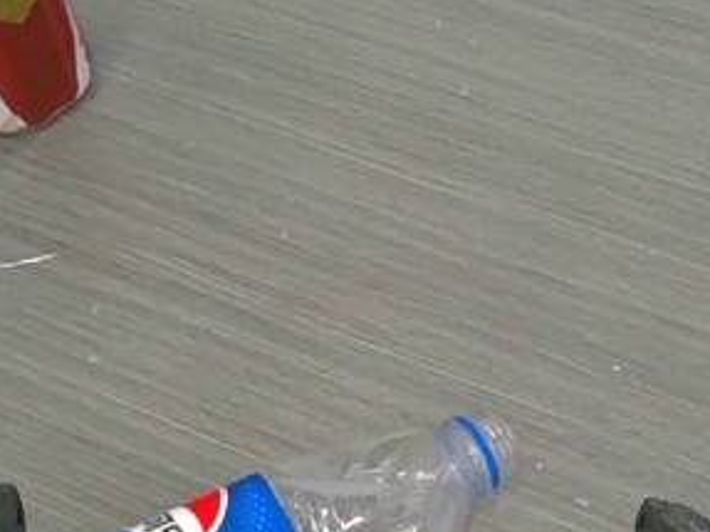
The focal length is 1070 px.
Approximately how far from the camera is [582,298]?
462 millimetres

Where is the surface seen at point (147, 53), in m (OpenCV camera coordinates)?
(-0.104, -0.105, 0.550)

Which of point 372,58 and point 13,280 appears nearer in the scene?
point 13,280

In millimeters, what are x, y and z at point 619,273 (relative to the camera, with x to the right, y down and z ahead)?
(115, 4, 471)

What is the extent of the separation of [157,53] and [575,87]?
0.208m

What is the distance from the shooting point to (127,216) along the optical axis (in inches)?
19.12

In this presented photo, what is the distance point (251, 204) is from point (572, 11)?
208mm

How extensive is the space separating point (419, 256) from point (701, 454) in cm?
14.5

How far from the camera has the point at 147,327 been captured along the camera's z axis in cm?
44.8

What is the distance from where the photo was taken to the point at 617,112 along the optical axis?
1.742 feet

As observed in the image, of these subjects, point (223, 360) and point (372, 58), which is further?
point (372, 58)

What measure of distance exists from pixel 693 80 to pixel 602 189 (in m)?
0.090

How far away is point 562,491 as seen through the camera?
0.406m

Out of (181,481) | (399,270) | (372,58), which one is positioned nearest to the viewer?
(181,481)

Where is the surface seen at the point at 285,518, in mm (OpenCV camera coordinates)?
(-23, 82, 341)

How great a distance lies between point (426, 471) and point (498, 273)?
134 mm

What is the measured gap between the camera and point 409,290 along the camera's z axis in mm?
463

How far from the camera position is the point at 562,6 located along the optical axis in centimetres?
57.7

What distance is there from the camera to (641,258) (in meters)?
0.477

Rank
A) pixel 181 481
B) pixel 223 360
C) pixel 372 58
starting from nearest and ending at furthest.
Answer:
1. pixel 181 481
2. pixel 223 360
3. pixel 372 58

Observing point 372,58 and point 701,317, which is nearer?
point 701,317

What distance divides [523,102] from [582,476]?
203mm

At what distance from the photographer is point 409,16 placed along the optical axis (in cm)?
57.1
